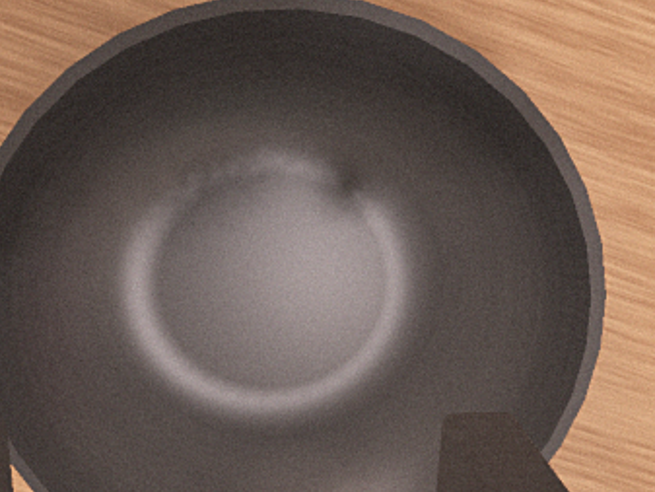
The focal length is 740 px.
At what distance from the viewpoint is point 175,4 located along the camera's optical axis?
0.166 m

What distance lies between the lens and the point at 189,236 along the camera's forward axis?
17.8 centimetres

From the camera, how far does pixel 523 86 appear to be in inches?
7.13

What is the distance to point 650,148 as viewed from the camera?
0.619 feet

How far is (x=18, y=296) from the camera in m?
0.160

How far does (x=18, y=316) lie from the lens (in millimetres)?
161

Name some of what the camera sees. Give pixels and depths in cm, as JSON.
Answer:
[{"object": "bowl", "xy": [275, 288], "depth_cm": 18.4}]

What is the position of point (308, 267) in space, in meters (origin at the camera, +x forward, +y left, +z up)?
(0.184, 0.005, -0.005)

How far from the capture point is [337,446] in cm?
19.3

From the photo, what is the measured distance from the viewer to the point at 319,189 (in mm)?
178

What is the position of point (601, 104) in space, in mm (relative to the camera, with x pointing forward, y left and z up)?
(184, -63, 33)
